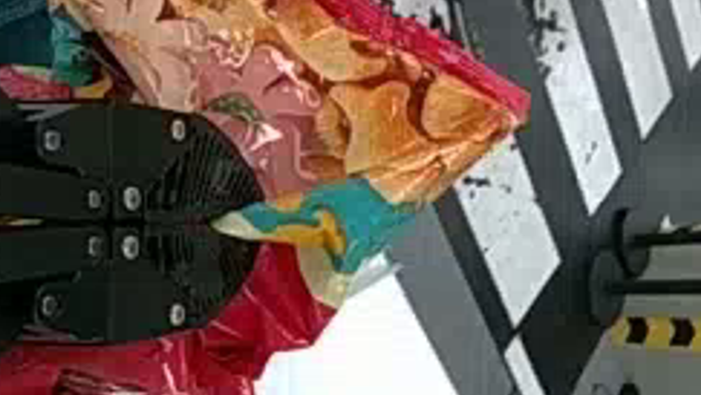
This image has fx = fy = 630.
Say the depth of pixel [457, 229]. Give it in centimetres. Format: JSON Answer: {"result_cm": 190.1}
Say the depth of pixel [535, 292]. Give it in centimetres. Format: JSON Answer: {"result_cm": 216.2}
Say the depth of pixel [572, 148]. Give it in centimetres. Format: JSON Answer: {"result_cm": 243.8}
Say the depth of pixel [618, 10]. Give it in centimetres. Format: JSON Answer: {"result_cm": 285.7}
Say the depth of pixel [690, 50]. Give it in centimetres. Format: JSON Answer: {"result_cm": 355.4}
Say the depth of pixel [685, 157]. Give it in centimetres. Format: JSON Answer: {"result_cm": 337.1}
